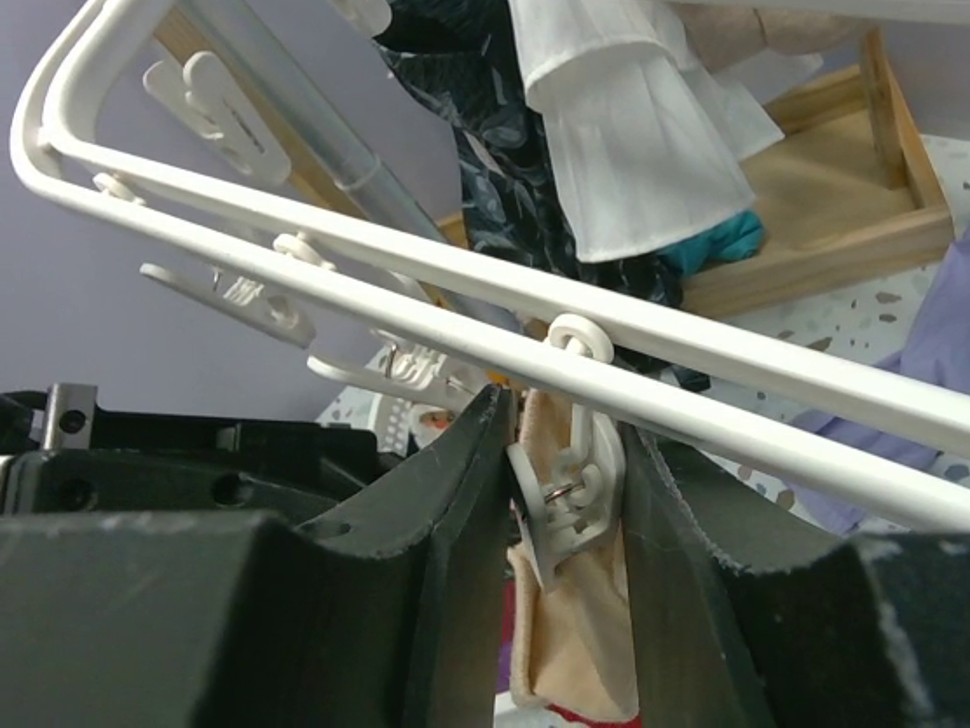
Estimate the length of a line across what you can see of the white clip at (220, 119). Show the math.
True size ≈ 2.0 cm
Endpoints: (204, 139), (243, 94)
Size in the image = √((243 − 204)² + (139 − 94)²) = 60 px
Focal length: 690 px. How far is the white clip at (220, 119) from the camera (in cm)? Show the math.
Distance = focal length × true size ÷ size in the image = 690 × 2.0 ÷ 60 = 23.0 cm
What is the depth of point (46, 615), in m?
0.031
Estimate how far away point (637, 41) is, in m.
0.311
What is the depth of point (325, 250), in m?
0.149
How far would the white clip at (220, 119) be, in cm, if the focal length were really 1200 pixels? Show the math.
Distance = focal length × true size ÷ size in the image = 1200 × 2.0 ÷ 60 = 40.0 cm
